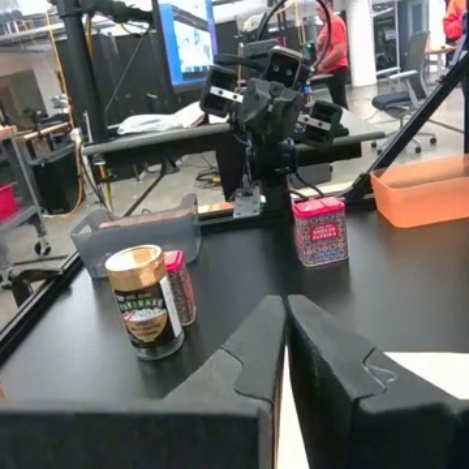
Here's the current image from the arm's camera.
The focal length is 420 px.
Prompt: Which side, left or right, should the arm veer to deliberately nudge the small red tin at <318, 214>?
(A) right
(B) left
Response: A

Prompt: If you were aiming the camera, would you swing it right or left to put the small red tin at <318, 214> dead centre?
(A) right
(B) left
Response: A

